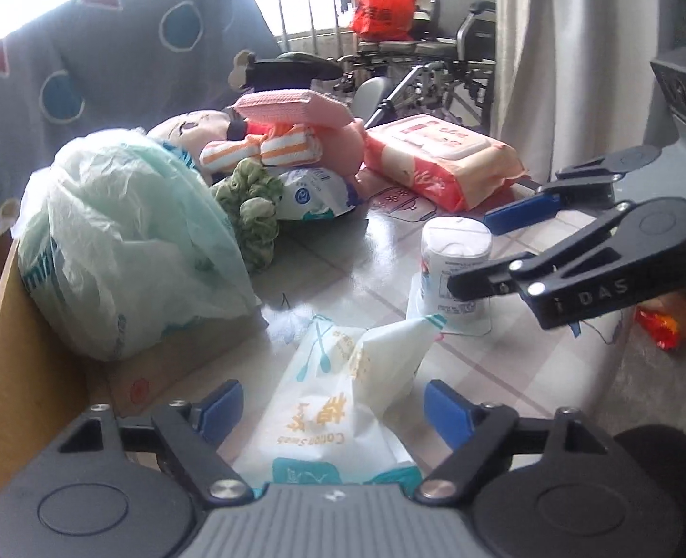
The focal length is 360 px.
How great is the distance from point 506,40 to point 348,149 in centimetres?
86.3

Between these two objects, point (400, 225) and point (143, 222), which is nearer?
point (143, 222)

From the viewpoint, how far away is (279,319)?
0.272 metres

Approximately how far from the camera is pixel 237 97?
56.27 inches

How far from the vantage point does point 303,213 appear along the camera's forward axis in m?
0.306

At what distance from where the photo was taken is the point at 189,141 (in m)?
0.377

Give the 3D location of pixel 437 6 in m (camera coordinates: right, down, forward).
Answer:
(0.445, -1.264, 1.251)

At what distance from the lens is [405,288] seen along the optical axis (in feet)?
0.925

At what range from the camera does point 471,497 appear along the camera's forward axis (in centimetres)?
5.7

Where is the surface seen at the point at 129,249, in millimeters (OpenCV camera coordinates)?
(-130, -20, 189)

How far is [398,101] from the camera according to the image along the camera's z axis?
96.7 centimetres

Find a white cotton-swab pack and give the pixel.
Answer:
[338, 411]

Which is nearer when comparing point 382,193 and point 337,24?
point 382,193

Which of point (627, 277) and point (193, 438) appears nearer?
point (193, 438)

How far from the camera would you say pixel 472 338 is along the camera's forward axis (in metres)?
0.234

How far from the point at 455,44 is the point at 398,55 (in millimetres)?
234

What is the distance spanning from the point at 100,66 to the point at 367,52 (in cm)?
109.1

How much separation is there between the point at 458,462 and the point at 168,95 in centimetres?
162.3
